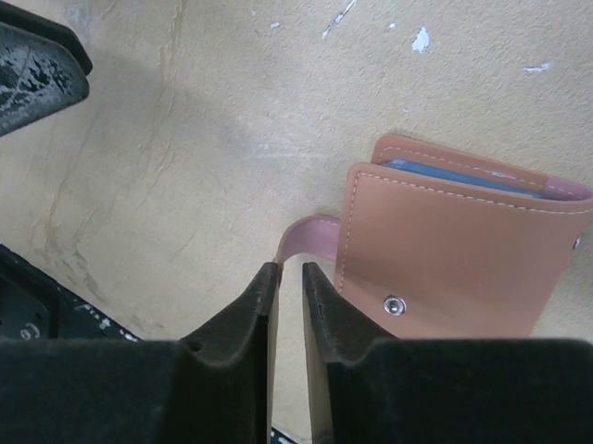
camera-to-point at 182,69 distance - 17.2 centimetres
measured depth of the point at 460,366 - 3.3 centimetres
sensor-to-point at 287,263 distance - 19.4 centimetres
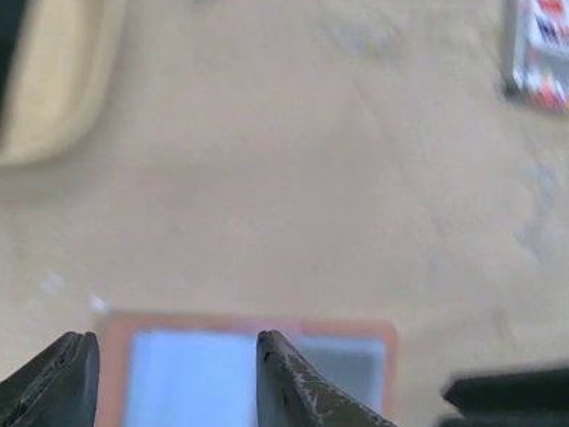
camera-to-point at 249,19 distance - 29.8 centimetres
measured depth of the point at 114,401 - 25.6 centimetres
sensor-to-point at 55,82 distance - 25.0 centimetres
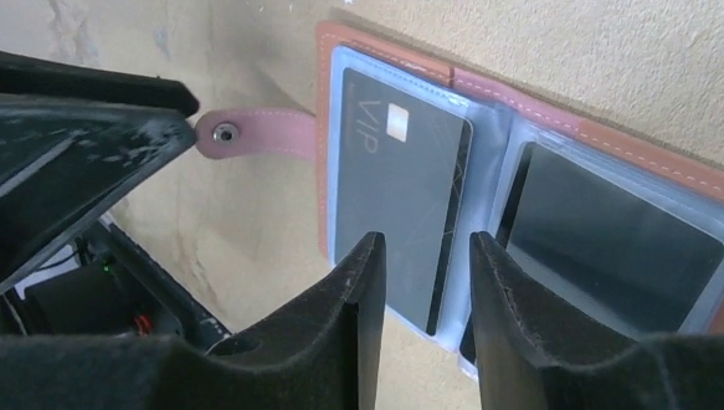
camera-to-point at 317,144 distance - 22.1 centimetres
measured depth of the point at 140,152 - 18.8 centimetres
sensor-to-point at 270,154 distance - 25.5 centimetres
